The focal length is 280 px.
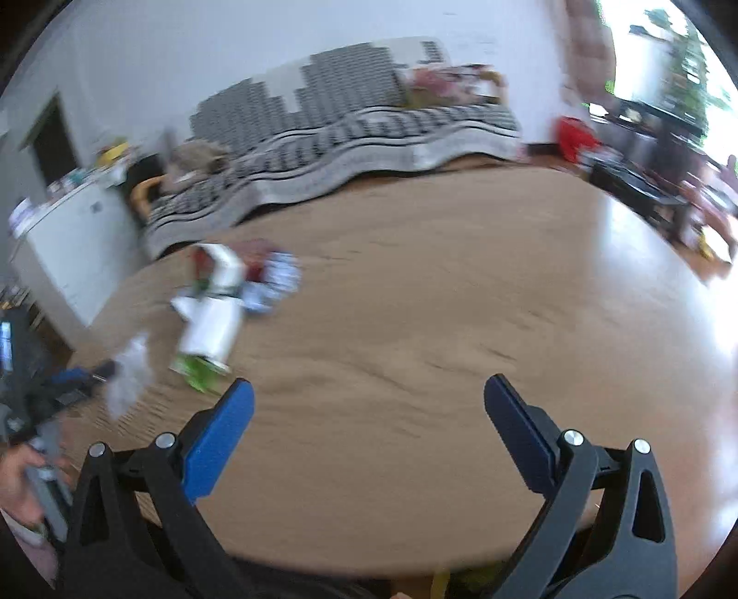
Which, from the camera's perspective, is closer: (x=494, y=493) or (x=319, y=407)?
(x=494, y=493)

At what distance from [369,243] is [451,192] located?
0.580 feet

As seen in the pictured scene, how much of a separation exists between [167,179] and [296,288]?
1363 mm

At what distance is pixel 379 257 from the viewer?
1.101ft

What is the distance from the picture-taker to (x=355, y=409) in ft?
0.67

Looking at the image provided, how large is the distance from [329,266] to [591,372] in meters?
0.30

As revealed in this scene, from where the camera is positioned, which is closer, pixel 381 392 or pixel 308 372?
pixel 381 392

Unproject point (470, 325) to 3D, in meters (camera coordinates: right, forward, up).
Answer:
(0.086, 0.234, -0.020)

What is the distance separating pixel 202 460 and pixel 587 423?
222 millimetres

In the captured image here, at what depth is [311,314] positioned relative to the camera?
29.2cm

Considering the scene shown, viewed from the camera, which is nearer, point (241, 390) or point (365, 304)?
point (241, 390)

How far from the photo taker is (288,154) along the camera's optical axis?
91.9 cm

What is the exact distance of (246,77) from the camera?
1.09 metres

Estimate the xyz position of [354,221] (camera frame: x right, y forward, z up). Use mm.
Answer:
(-25, 418, 122)

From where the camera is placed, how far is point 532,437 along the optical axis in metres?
0.07

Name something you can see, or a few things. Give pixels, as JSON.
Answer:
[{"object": "plastic bag", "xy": [129, 373]}]

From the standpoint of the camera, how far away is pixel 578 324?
0.20m

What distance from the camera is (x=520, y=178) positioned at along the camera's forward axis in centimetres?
42.5
